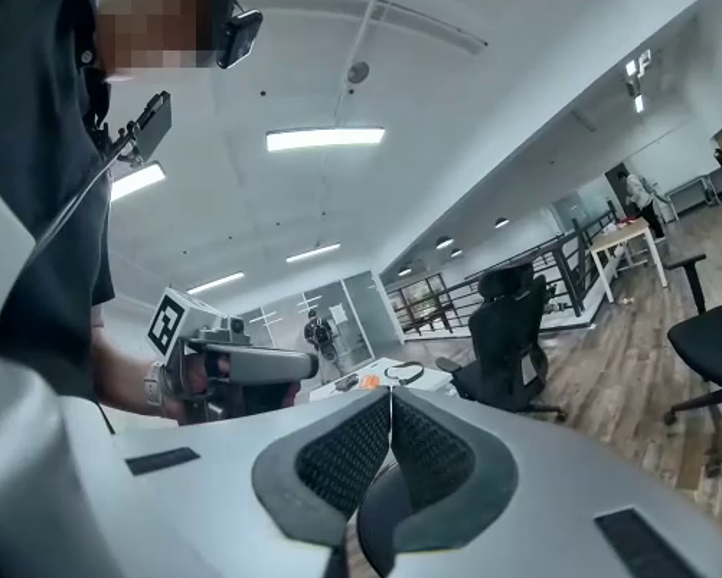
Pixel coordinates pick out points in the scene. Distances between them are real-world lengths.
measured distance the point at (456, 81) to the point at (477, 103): 0.50 m
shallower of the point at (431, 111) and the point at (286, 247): the point at (431, 111)
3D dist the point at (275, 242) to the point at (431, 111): 4.28 m
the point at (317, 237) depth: 5.50 m
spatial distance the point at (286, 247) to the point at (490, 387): 5.42 m
